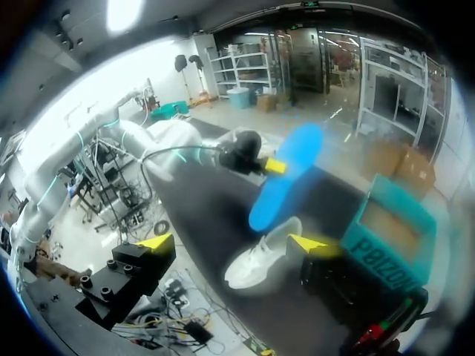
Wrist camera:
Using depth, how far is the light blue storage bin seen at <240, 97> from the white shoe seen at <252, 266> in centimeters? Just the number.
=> 390
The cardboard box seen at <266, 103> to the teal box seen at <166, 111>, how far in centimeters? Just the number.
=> 235
